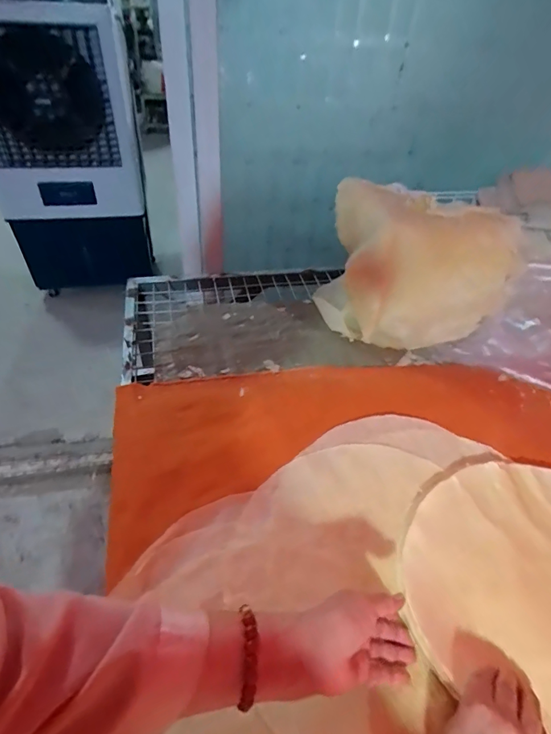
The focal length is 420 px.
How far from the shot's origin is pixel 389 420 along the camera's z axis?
0.674 meters

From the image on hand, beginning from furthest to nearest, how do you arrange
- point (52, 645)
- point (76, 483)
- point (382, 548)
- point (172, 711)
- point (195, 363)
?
point (76, 483) > point (195, 363) > point (382, 548) > point (172, 711) > point (52, 645)

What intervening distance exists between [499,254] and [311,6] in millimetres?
635

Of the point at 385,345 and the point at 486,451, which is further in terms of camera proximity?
the point at 385,345

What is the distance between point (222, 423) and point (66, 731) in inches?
16.59

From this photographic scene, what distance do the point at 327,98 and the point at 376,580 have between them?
39.62 inches

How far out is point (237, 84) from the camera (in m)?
0.874

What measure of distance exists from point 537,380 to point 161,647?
0.714 metres

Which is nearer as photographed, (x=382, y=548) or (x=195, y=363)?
(x=382, y=548)

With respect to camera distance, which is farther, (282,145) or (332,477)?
(282,145)

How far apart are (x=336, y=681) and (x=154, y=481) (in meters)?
0.338

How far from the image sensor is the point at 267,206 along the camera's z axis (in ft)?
3.716

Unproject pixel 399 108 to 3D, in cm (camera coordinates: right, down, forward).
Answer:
(29.8, -62.2, 101.7)

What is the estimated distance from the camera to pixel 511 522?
0.563m

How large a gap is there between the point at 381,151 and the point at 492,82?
0.292 m

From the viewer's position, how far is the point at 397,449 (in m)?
0.656

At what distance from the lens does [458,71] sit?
0.998 meters

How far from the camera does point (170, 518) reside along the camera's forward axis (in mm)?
572

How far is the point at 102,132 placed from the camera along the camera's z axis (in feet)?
6.295

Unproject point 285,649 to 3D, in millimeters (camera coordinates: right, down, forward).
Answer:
(8, 236, 353)

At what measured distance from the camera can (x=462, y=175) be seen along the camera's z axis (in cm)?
119.1

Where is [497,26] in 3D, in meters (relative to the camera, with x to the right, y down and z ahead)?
(0.505, -0.774, 0.962)

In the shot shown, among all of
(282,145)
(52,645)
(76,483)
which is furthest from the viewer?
(76,483)
